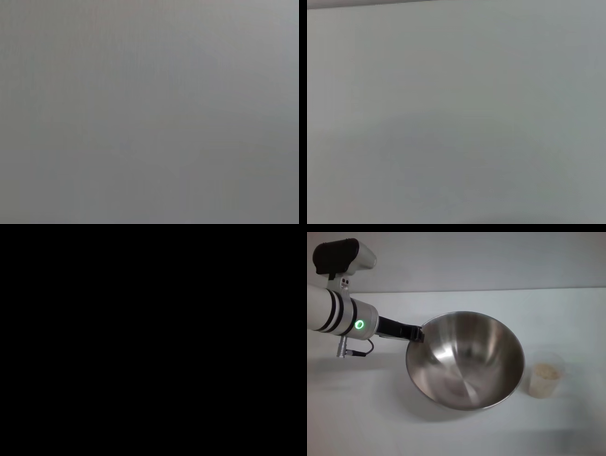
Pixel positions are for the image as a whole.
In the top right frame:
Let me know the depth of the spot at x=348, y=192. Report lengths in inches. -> ~12 in
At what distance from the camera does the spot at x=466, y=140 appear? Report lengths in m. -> ~0.35 m
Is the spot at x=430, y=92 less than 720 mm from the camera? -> yep
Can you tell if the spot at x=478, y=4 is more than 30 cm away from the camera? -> yep
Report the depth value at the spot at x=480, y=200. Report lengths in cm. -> ~32 cm
